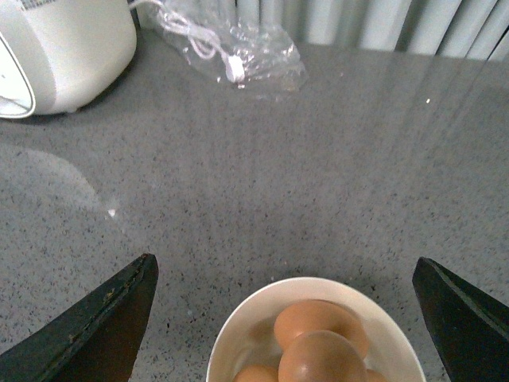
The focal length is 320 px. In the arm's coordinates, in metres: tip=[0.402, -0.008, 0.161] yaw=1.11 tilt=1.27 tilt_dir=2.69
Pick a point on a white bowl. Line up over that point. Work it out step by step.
White bowl: pixel (246, 342)
Spot straight below the gripper: (272, 364)
Error right in the image ~ -0.015 m
Error up in the image ~ 0.015 m
Image right, in the arm's axes = (cos(yaw), sin(yaw)) = (cos(1.11), sin(1.11)) = (0.445, 0.896)
Image up, in the arm's axes = (-sin(yaw), cos(yaw)) = (-0.896, 0.445)
Move = error right * image right + error up * image up = -0.015 * (0.445, 0.896) + 0.015 * (-0.896, 0.445) = (-0.020, -0.007) m
Goal = tip + move = (0.402, -0.008) + (-0.020, -0.007) = (0.382, -0.015) m
Length of the move = sqrt((-0.020)**2 + (-0.007)**2) = 0.021 m
Lined up before moving (within 0.02 m)? 0.021 >= 0.02, so no
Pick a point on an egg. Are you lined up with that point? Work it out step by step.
Egg: pixel (305, 316)
Spot straight below the gripper: (272, 364)
Error right in the image ~ 0.020 m
Error up in the image ~ 0.025 m
Image right, in the arm's axes = (cos(yaw), sin(yaw)) = (cos(1.11), sin(1.11)) = (0.445, 0.896)
Image up, in the arm's axes = (-sin(yaw), cos(yaw)) = (-0.896, 0.445)
Move = error right * image right + error up * image up = 0.020 * (0.445, 0.896) + 0.025 * (-0.896, 0.445) = (-0.014, 0.029) m
Goal = tip + move = (0.402, -0.008) + (-0.014, 0.029) = (0.388, 0.021) m
Length of the move = sqrt((-0.014)**2 + 0.029**2) = 0.032 m
Lined up (within 0.02 m)? 0.032 >= 0.02, so no
